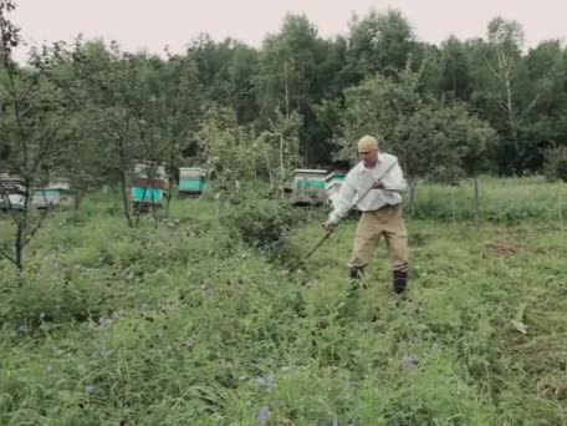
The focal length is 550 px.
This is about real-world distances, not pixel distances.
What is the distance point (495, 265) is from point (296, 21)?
29964 millimetres

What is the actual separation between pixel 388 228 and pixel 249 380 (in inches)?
112

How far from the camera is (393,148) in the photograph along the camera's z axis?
11.8 m

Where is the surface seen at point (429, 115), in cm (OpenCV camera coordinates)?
(313, -209, 1161)

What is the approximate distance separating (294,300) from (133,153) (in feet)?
20.1

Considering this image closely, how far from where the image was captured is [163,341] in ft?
12.2

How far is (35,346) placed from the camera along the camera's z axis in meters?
4.16

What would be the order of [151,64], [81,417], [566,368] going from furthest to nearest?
[151,64] → [566,368] → [81,417]

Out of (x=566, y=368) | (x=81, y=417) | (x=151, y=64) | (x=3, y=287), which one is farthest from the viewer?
(x=151, y=64)

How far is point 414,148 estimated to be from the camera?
11.6m

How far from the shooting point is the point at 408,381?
3240mm

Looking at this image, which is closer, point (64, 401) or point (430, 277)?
point (64, 401)

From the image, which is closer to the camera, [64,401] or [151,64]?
[64,401]

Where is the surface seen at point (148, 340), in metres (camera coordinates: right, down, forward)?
(-0.90, 0.85, 3.75)

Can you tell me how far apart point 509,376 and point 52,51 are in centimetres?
570

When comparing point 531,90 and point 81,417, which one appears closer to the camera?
point 81,417

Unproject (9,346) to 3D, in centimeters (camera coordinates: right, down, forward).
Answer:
(-190, 93, 395)

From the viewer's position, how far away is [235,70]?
35.8 meters

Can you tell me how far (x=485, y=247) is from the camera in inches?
327

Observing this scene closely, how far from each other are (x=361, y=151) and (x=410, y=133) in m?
6.20

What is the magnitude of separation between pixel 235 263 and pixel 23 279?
2100 mm

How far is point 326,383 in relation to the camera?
3.16 meters

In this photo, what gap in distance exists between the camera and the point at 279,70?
3123cm
